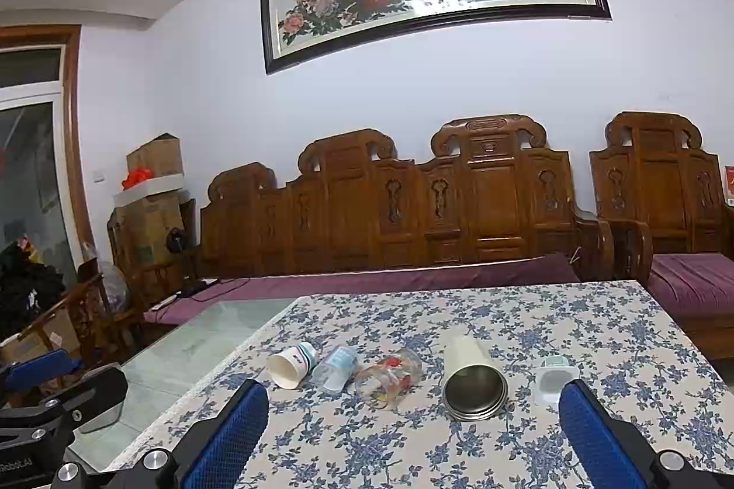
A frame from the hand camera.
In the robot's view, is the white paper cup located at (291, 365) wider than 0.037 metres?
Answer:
Yes
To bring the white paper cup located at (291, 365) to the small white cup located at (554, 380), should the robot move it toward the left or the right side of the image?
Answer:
Right
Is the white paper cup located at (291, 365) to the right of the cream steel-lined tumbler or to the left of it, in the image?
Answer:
Left
